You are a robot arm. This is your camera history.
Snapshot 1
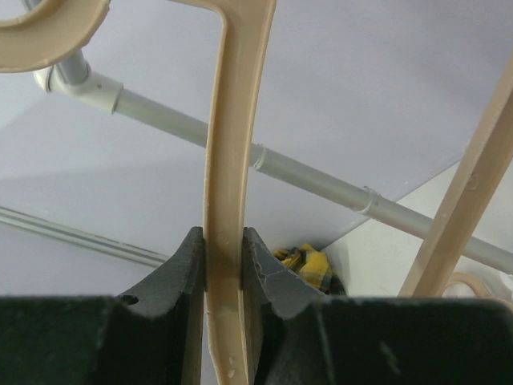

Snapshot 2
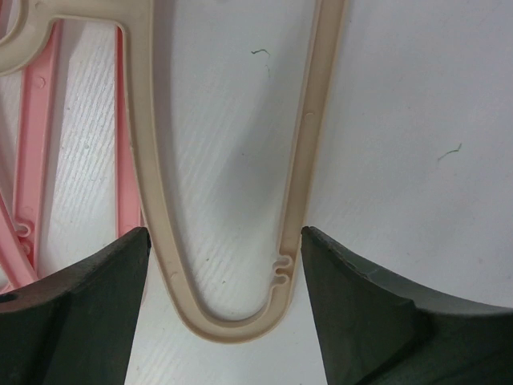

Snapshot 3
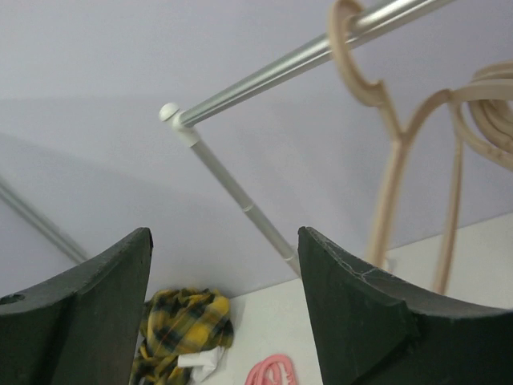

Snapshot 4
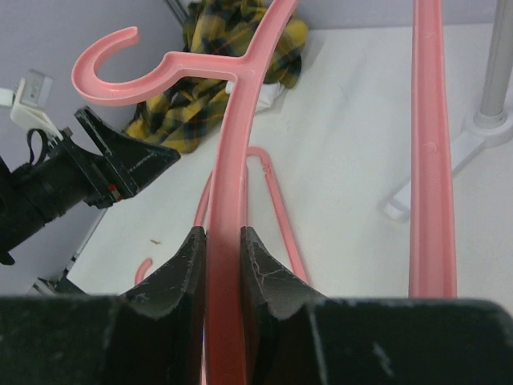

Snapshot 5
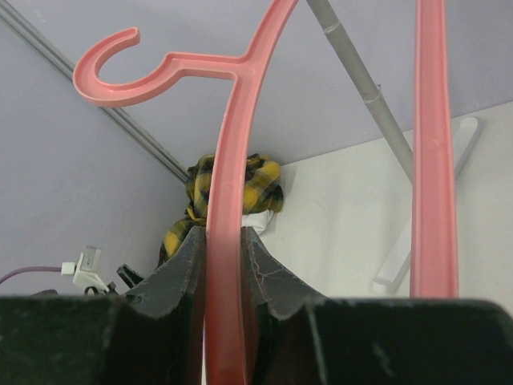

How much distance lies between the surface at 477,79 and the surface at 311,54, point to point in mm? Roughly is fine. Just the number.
297

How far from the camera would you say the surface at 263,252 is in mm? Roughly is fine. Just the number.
108

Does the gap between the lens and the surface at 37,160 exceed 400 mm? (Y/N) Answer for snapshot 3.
Y.

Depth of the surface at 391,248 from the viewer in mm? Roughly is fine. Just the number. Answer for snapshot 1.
647

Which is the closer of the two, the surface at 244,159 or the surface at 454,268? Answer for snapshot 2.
surface at 244,159

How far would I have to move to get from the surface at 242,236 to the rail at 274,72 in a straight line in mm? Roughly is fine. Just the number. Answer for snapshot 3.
600

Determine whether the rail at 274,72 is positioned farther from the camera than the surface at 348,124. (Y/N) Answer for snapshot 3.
N.

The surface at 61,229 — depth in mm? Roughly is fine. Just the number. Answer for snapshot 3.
954

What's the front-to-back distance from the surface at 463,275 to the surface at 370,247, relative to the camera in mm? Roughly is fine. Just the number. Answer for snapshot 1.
205

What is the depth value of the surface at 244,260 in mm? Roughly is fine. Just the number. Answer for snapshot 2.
238

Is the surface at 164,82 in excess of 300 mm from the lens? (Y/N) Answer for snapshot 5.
N.

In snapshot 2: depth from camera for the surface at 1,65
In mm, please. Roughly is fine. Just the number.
173

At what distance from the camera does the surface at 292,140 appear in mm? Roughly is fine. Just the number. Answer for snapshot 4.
636

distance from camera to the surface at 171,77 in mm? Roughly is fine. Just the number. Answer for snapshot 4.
205

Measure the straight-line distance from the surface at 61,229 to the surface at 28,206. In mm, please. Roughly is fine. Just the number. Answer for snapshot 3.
109

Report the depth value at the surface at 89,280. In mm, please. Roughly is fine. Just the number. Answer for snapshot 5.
460

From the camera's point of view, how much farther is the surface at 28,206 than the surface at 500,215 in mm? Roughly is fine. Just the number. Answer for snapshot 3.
202

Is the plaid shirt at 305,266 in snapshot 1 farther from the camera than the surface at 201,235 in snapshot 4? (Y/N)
Y.

